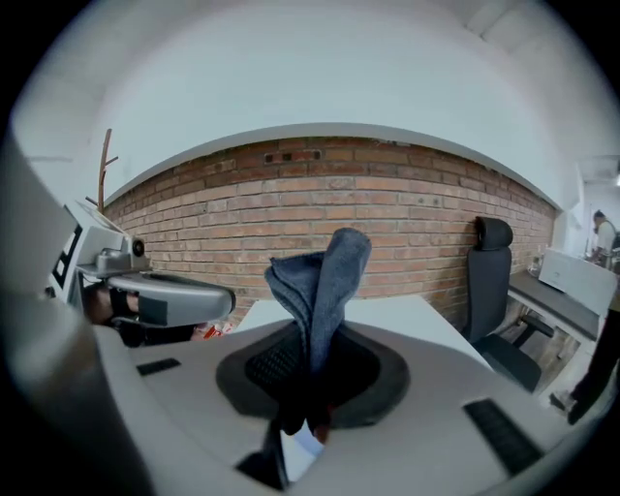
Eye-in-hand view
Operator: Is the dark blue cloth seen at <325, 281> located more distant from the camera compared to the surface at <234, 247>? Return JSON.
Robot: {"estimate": false}
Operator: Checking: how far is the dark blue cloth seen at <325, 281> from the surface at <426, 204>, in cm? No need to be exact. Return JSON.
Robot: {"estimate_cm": 69}
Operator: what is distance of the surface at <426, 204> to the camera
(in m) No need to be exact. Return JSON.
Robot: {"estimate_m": 0.54}
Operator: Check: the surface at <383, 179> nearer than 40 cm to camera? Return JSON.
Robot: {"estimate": false}
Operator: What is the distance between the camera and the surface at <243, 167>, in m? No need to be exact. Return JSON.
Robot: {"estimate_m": 0.54}
